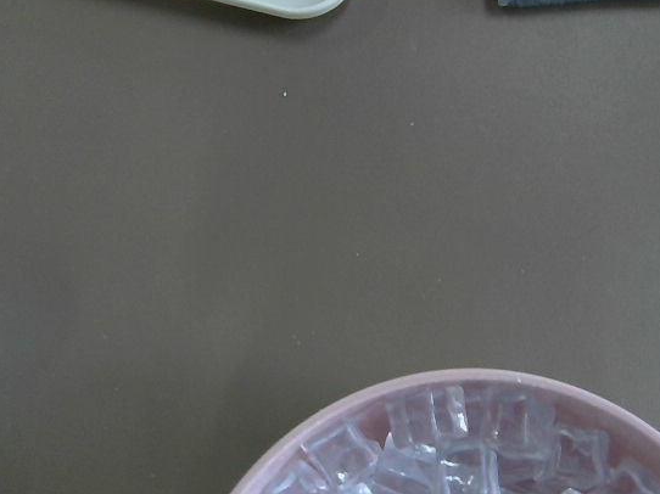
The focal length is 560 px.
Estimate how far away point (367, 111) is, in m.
0.305
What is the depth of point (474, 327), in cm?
29.0
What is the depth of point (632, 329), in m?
0.287
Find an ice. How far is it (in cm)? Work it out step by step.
Location: (341, 455)
Opposite edges: (317, 469), (372, 441)
Size in the image = sqrt((372 - 317)^2 + (469 - 441)^2) = 62 px
Physical size ≈ 2.4 cm
Distance = focal length * physical size / size in the image = 560 * 2.4 / 62 = 21.7 cm
